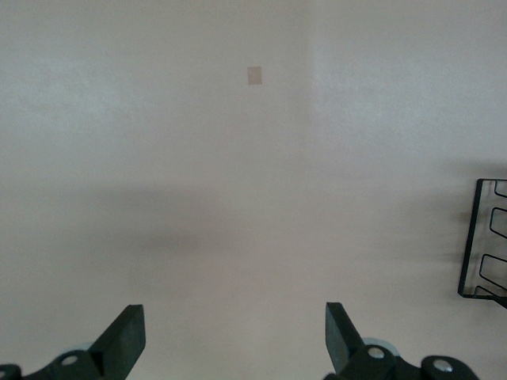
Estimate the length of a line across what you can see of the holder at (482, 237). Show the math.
Real size ~ 22.7 cm
Edges: (482, 179), (482, 298)
Apparent size = 298 - 179 = 119 px
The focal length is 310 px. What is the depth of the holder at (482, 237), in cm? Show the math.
Depth = focal length * real size / apparent size = 310 * 22.7 / 119 = 59.1 cm
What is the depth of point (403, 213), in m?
0.56
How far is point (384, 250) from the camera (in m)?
0.57
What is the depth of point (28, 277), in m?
0.60
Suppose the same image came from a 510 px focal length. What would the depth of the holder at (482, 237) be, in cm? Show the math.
Depth = focal length * real size / apparent size = 510 * 22.7 / 119 = 97.3 cm
